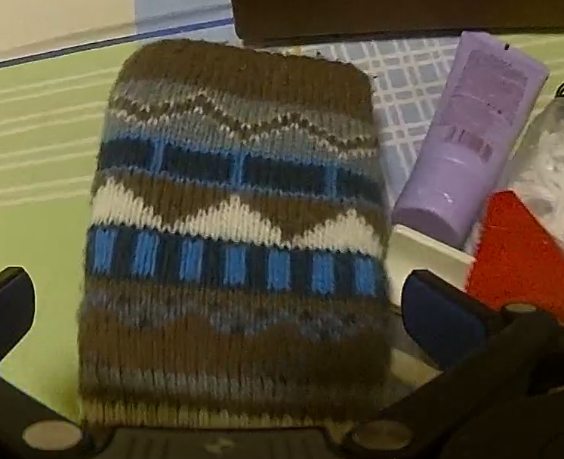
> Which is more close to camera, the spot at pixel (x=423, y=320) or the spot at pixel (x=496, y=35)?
the spot at pixel (x=423, y=320)
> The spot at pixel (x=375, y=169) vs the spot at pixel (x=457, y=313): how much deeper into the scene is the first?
0.060 m
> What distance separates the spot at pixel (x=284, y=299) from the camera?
0.151 m
